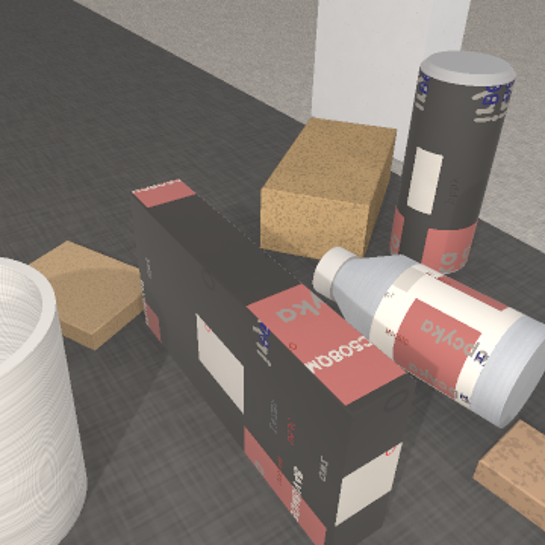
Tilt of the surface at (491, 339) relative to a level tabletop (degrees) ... 32 degrees
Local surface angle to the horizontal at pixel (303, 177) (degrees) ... 0 degrees
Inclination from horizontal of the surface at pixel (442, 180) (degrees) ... 90 degrees
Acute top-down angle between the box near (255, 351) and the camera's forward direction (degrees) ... 35 degrees
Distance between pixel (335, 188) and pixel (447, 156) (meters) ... 0.078 m
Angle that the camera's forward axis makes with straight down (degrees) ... 54 degrees
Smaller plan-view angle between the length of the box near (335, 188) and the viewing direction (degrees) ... 16 degrees
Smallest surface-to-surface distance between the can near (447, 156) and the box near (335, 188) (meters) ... 0.015 m
